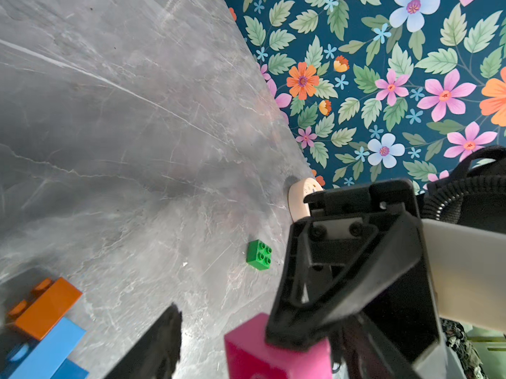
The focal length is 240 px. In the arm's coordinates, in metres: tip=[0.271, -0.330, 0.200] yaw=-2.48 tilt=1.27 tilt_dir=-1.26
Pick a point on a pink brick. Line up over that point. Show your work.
Pink brick: at (267, 368)
Spot straight below the gripper: (266, 316)
Error right in the picture ≈ -0.010 m
Error up in the picture ≈ -0.016 m
Picture right, in the arm's axes = (cos(yaw), sin(yaw)) = (cos(-2.48), sin(-2.48)) = (-0.789, -0.614)
Picture up, in the arm's axes = (-sin(yaw), cos(yaw)) = (0.614, -0.789)
Move = error right * picture right + error up * picture up = -0.010 * (-0.789, -0.614) + (-0.016) * (0.614, -0.789) = (-0.002, 0.019) m
Goal = tip + move = (0.271, -0.330) + (-0.002, 0.019) = (0.269, -0.311) m
Length of the move = sqrt((-0.002)^2 + 0.019^2) = 0.019 m
Lined up already (within 0.02 m)? 0.019 < 0.02, so yes
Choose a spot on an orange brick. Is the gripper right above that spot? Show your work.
Orange brick: at (41, 315)
Spot straight below the gripper: (266, 316)
Error right in the picture ≈ -0.047 m
Error up in the picture ≈ 0.011 m
Picture right, in the arm's axes = (cos(yaw), sin(yaw)) = (cos(-2.48), sin(-2.48)) = (-0.789, -0.614)
Picture up, in the arm's axes = (-sin(yaw), cos(yaw)) = (0.614, -0.789)
Move = error right * picture right + error up * picture up = -0.047 * (-0.789, -0.614) + 0.011 * (0.614, -0.789) = (0.044, 0.020) m
Goal = tip + move = (0.271, -0.330) + (0.044, 0.020) = (0.315, -0.310) m
Length of the move = sqrt(0.044^2 + 0.020^2) = 0.048 m
Lined up (within 0.02 m)? 0.048 >= 0.02, so no
